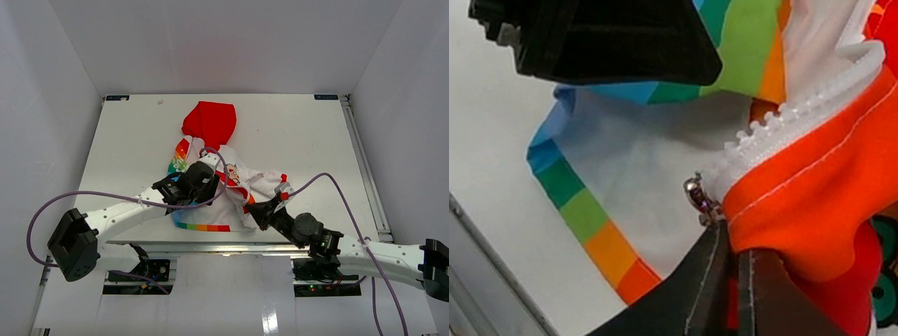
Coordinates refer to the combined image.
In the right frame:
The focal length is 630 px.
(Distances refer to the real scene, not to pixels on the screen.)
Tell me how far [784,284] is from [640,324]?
0.090 feet

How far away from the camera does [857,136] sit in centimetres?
14.0

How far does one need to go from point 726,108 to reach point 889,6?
0.367ft

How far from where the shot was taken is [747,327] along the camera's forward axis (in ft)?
0.283

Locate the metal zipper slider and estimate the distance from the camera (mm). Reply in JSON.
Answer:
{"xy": [704, 199], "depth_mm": 147}

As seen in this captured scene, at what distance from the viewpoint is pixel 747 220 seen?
132 millimetres

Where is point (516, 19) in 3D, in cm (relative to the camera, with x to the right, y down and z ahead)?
(-5.2, -5.0, 22.1)

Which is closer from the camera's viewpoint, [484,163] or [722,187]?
[722,187]

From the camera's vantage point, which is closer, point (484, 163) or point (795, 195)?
point (795, 195)

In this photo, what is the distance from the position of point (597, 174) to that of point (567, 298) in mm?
78

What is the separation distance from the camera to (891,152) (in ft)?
0.464

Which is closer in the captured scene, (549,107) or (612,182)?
(612,182)

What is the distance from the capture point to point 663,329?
0.085 metres

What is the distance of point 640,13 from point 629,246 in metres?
0.149

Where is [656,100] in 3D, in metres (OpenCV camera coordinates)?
(-0.008, -0.035, 0.335)

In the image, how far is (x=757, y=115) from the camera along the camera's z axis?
336 millimetres

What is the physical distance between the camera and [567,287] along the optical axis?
349 millimetres

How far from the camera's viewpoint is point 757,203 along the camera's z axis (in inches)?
5.22
